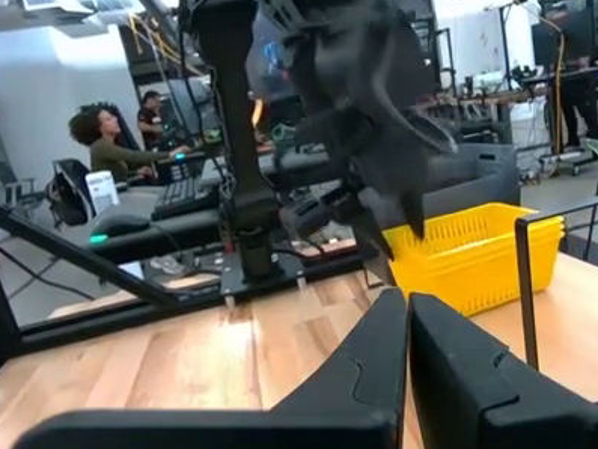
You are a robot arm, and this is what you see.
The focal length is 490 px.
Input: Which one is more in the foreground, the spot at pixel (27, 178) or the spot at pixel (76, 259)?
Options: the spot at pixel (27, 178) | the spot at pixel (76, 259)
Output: the spot at pixel (76, 259)
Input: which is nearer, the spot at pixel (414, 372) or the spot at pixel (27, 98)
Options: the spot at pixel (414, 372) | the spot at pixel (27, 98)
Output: the spot at pixel (414, 372)
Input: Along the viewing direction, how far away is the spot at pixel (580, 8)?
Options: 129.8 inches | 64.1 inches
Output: 129.8 inches
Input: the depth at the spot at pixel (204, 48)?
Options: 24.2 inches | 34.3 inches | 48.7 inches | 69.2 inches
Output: 24.2 inches
